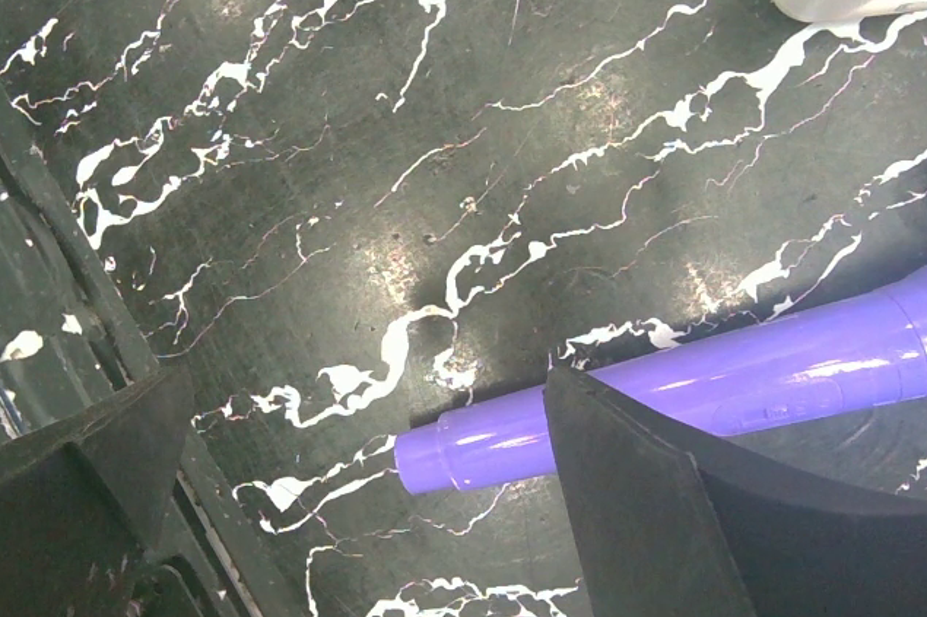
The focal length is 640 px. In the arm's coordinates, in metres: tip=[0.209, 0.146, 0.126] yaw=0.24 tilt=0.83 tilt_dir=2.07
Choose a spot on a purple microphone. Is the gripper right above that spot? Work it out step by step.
Purple microphone: pixel (878, 349)
Where the gripper would land: (444, 323)
Gap right in the picture ≈ 0.138 m
Gap up in the picture ≈ -0.001 m
Picture right, in the arm's axes = (cos(yaw), sin(yaw)) = (cos(0.24), sin(0.24)) = (0.971, 0.238)
Picture up, in the arm's axes = (-sin(yaw), cos(yaw)) = (-0.238, 0.971)
Move = gap right · picture right + gap up · picture up = 0.138 · (0.971, 0.238) + (-0.001) · (-0.238, 0.971) = (0.134, 0.032) m
Goal = tip + move = (0.209, 0.146) + (0.134, 0.032) = (0.343, 0.178) m
Distance to move = √(0.134² + 0.032²) = 0.138 m
Lined up (within 0.02 m)? 0.138 ≥ 0.02, so no
